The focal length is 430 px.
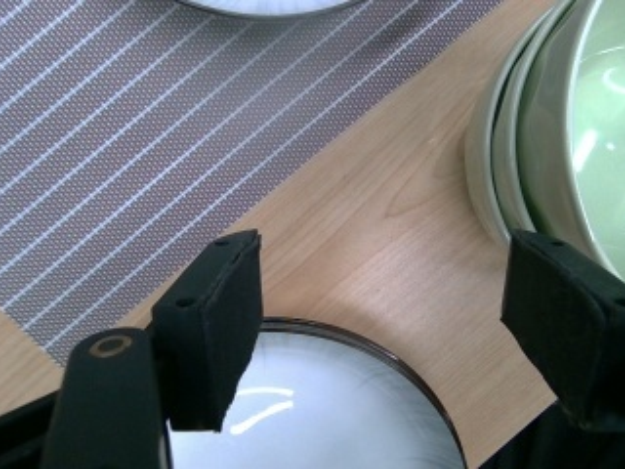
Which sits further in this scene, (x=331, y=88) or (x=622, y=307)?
(x=331, y=88)

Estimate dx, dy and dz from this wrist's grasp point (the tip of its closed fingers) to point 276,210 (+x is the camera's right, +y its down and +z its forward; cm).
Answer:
(-3.5, -1.9, 9.4)

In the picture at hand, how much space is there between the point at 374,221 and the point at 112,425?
0.171m

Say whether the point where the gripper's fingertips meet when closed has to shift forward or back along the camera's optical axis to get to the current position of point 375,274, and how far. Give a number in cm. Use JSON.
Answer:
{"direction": "forward", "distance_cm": 9.9}

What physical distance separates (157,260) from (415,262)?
0.124 m

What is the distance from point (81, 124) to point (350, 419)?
0.182m

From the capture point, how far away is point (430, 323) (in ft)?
0.703

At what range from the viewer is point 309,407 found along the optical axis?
0.198 meters

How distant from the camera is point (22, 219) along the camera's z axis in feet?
0.634

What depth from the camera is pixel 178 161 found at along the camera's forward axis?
0.662ft

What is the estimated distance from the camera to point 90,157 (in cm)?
19.7

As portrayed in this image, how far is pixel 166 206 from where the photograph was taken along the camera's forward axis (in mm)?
201

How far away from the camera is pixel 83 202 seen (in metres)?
0.196

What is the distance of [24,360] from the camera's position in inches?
7.55

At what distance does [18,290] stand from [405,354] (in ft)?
0.587

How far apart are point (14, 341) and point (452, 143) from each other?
0.736ft

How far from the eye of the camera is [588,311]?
0.068 m

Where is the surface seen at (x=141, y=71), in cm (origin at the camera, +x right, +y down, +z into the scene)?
(-7.8, -7.5, 20.1)

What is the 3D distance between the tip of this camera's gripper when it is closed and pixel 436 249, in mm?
113

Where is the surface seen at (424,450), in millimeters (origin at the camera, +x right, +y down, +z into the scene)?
(52, 100, 193)

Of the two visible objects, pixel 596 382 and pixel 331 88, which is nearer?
pixel 596 382

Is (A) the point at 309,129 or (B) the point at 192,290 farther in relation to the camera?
(A) the point at 309,129

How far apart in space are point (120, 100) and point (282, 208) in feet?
0.289

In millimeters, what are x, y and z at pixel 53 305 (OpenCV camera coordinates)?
(-113, 31, 194)

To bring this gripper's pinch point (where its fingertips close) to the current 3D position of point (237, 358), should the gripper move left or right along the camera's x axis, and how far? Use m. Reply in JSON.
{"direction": "left", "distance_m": 0.033}
